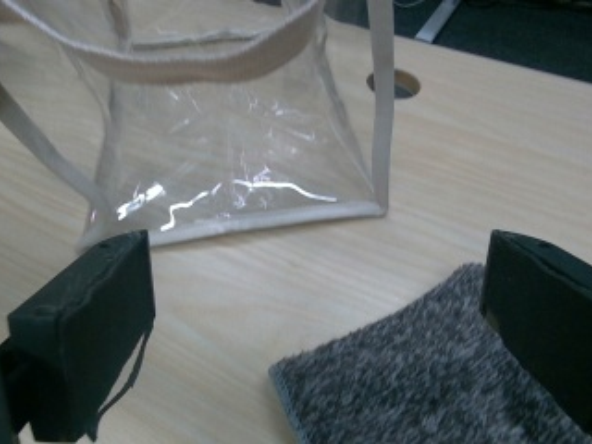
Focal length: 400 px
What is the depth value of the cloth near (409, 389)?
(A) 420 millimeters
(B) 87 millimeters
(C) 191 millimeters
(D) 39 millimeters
(C)
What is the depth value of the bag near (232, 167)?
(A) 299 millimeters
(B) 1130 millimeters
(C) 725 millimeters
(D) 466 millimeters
(A)
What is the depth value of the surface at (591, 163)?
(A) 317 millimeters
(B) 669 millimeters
(A)
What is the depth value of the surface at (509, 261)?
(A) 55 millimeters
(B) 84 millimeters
(B)
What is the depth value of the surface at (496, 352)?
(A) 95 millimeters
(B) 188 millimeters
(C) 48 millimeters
(B)
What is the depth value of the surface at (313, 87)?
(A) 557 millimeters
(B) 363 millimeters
(B)
